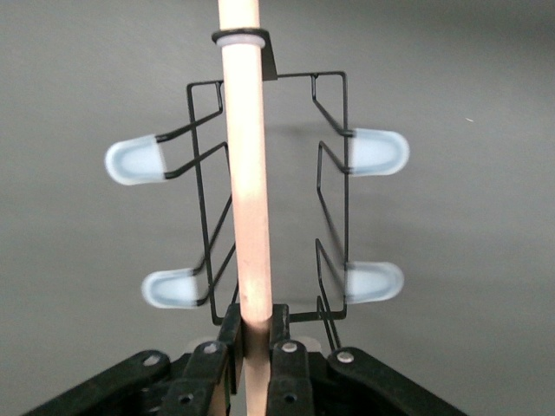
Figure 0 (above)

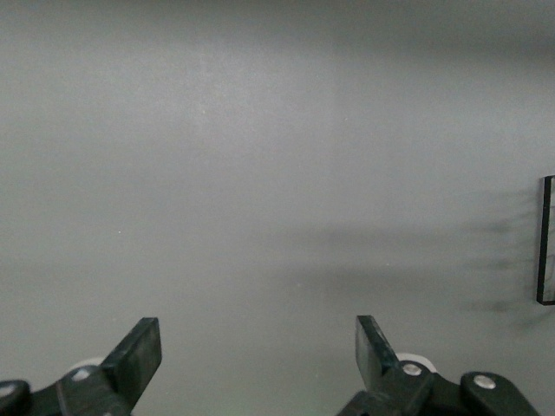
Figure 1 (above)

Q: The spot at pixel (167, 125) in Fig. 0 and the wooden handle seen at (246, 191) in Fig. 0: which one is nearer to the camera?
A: Going with the wooden handle seen at (246, 191) in Fig. 0.
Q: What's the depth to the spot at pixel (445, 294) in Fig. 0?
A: Around 477 millimeters.
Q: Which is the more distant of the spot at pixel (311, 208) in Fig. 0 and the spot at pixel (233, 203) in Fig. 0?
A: That would be the spot at pixel (311, 208) in Fig. 0.
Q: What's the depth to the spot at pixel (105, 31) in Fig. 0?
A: It's roughly 417 millimeters from the lens.
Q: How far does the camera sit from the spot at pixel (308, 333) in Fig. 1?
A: The spot at pixel (308, 333) in Fig. 1 sits about 608 millimeters away.
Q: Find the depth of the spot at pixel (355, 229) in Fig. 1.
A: I'd estimate 573 millimeters.
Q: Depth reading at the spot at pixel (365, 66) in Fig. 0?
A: I'd estimate 420 millimeters.
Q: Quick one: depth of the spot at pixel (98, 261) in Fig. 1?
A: I'd estimate 590 millimeters.
